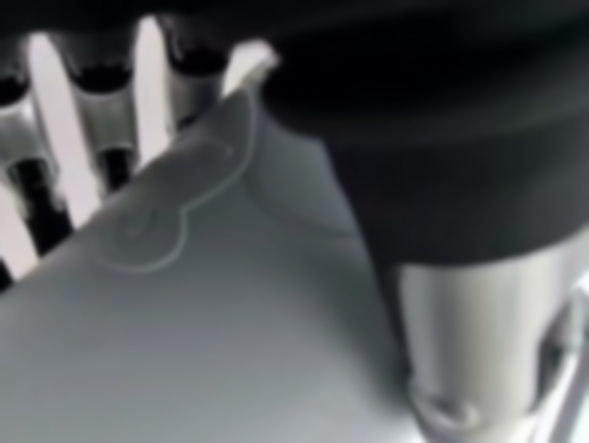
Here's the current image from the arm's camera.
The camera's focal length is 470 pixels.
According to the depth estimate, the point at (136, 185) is 0.11 meters from the camera.
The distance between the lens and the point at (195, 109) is 0.16 meters.
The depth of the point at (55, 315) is 0.10 meters.
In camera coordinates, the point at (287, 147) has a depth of 0.11 meters.
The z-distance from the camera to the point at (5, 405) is 0.09 meters.
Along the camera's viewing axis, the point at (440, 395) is 0.10 meters out.
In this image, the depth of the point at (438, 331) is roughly 0.09 meters.
